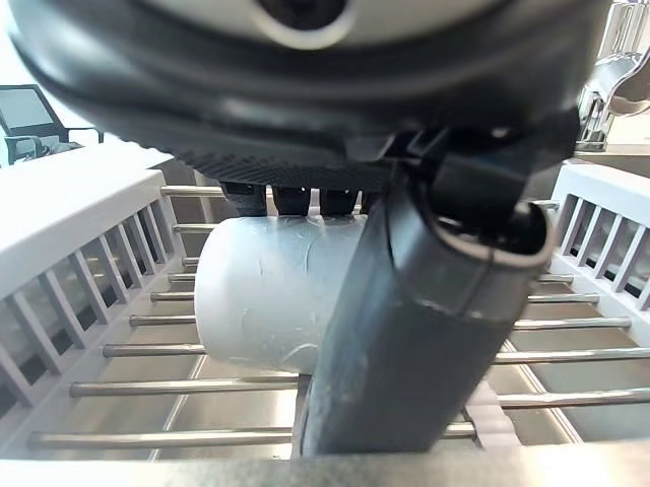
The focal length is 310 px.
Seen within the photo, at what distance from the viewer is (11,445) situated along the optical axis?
0.114 metres

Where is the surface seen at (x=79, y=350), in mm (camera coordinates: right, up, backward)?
(-130, -47, -155)

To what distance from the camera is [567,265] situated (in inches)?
8.73

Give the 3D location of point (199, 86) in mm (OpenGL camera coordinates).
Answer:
(-23, 28, -52)

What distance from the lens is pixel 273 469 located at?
6.2 centimetres

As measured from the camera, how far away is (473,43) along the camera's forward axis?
47mm

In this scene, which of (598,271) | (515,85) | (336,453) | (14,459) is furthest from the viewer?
(598,271)

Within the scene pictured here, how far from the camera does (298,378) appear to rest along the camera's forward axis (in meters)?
0.120

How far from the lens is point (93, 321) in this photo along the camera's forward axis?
17.0cm

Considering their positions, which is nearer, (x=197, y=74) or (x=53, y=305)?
(x=197, y=74)

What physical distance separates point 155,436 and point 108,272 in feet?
0.391

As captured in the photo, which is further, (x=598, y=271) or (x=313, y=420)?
(x=598, y=271)

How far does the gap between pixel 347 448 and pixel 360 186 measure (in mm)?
66

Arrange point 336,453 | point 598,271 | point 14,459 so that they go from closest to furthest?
point 336,453 → point 14,459 → point 598,271

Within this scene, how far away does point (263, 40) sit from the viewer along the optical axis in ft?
0.154

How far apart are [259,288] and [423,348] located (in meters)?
0.063

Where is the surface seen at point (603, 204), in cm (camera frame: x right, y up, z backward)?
(19.1, 3.8, -22.4)

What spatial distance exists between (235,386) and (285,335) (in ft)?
0.111

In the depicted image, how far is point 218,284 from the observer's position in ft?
0.348

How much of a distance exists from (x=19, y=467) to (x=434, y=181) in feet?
0.336

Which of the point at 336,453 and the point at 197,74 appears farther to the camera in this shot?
the point at 336,453

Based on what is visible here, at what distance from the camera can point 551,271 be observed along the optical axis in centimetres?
23.0
